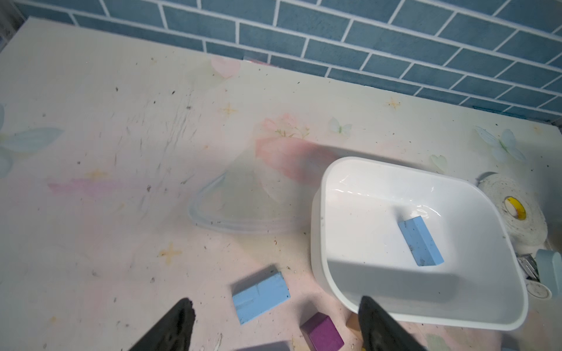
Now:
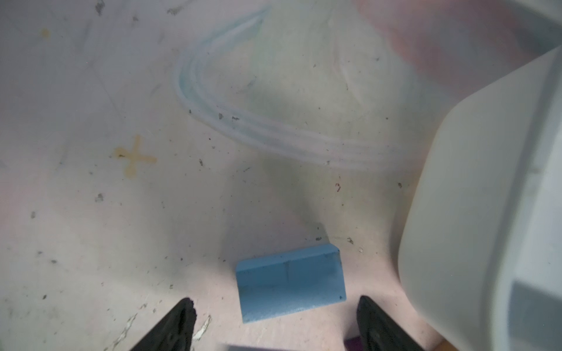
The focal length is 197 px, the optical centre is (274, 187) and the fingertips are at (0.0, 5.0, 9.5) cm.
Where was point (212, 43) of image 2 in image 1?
[203, 191]
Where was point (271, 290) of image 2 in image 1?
[252, 302]
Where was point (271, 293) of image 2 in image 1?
[252, 304]
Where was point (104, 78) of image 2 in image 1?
[152, 219]
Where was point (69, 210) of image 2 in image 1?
[136, 291]
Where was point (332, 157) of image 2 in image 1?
[269, 228]
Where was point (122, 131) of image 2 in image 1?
[162, 242]
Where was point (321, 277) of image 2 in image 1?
[275, 288]
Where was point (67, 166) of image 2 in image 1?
[134, 267]
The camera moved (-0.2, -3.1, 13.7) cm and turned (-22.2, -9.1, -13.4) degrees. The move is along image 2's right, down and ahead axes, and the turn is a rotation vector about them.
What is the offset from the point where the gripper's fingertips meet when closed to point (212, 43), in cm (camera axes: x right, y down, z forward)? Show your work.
In image 1: (203, 191)
Lens distortion: small, but non-square pixels can throw off triangulation
Depth by eye: about 12.5 cm
Right of the camera: about -3.9 cm
Down from the camera: about -8.6 cm
Offset = (right, down, depth) - fingertips = (-3.9, -8.6, 12.5) - (0.0, 5.0, 9.5) = (-3.9, -13.6, 3.0) cm
Would the fingertips close on that exact spot? no
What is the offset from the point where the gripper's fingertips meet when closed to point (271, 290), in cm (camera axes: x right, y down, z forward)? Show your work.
In image 1: (252, 302)
Lens distortion: small
Corrected for the turn = (252, 302) rotated by (22.2, 9.1, 13.4) degrees = (270, 211)
Disparity in y = 211 - 290 = -79 px
Pixels from centre = 211 - 187 = 24 px
Depth = (focal length * move down - pixels from centre * move ahead) / disparity = (197 * (-3.1) - 24 * 13.7) / (-79) = (-610.7 - 328.8) / (-79) = -939.5 / (-79) = 11.9 cm
Right of the camera: about -0.2 cm
Down from the camera: about 5.8 cm
Offset = (right, down, depth) - fingertips = (-0.2, 5.8, 11.9) - (0.0, 5.0, 9.5) = (-0.2, 0.8, 2.4) cm
Would the fingertips close on that exact spot? no
